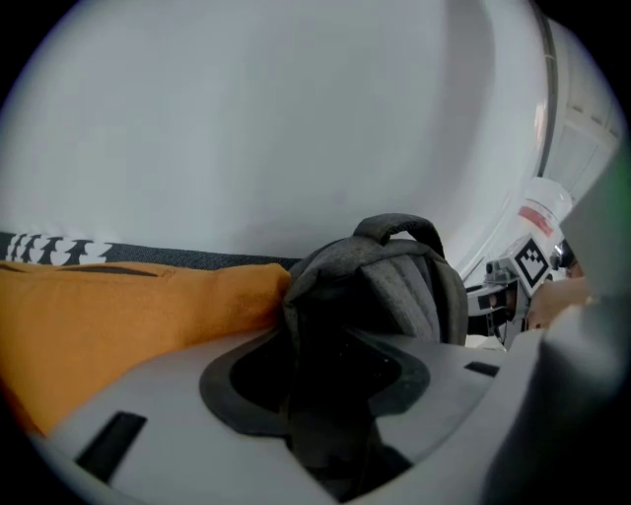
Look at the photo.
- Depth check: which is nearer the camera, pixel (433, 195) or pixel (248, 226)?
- pixel (248, 226)
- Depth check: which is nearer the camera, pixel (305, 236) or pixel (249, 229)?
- pixel (249, 229)
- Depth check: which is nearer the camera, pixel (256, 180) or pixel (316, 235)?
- pixel (256, 180)
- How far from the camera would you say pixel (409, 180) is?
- 17.3 cm
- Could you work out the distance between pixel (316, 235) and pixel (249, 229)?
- 7.9 cm
